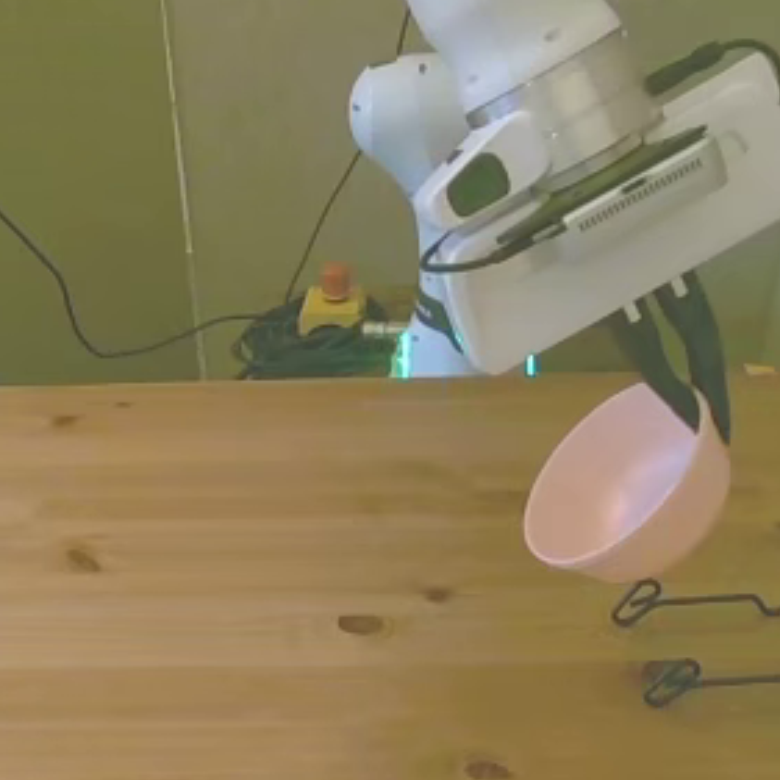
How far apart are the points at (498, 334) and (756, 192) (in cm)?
14.6
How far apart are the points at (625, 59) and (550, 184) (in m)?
0.066
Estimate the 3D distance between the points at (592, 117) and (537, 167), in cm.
3.3
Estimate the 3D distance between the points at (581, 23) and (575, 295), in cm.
13.1
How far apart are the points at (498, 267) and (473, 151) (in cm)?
6.0
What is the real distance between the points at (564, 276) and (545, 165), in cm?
6.2
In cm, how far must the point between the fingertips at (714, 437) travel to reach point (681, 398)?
3.6
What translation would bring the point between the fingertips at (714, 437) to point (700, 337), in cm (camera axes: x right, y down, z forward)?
-1.7, -5.2, -2.6
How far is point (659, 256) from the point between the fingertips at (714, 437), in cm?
11.1
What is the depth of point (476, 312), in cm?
56.8
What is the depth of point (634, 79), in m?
0.528
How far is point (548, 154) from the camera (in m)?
0.528
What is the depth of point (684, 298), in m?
0.576
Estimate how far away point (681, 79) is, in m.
0.552
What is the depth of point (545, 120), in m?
0.523
